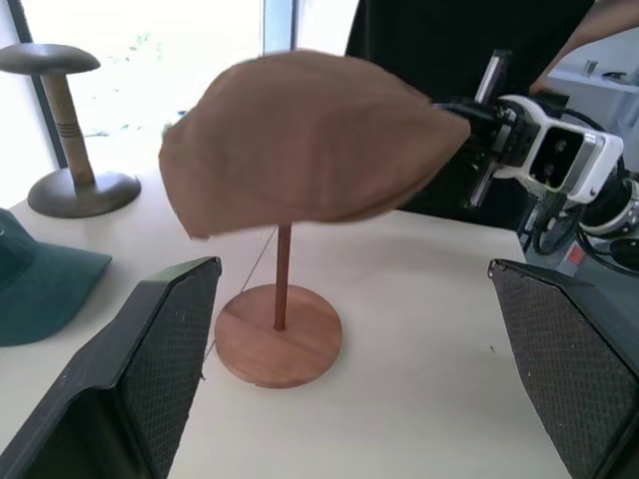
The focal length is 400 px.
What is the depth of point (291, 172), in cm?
24.7
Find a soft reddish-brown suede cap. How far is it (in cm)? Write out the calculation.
Pixel: (298, 135)
Endpoints: (159, 154), (464, 120)
Size in the image = sqrt((464 - 159)**2 + (154 - 120)**2) = 307 px
Actual size ~ 20.5 cm
Depth = focal length * actual size / size in the image = 400 * 20.5 / 307 = 26.7 cm
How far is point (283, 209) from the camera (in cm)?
25.2
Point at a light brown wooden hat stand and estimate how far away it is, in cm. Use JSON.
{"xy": [278, 331], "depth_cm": 42.2}
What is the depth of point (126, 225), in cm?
56.7
